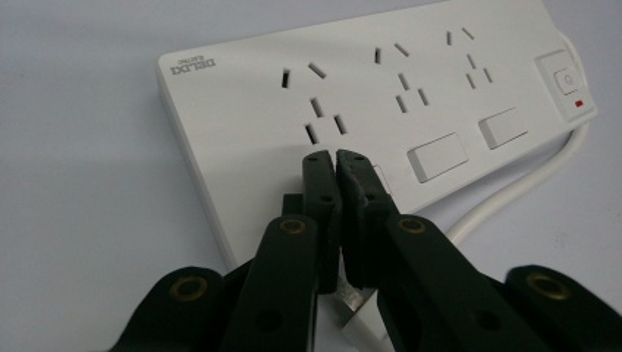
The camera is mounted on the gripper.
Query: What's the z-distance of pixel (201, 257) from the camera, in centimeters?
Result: 11.8 cm.
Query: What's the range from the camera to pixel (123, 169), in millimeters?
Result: 117 mm.
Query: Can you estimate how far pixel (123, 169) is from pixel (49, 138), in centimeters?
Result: 2.6 cm.
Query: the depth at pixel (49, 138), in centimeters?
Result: 11.1 cm.
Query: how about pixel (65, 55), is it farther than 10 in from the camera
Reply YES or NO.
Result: NO.
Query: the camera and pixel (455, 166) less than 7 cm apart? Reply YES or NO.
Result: NO.
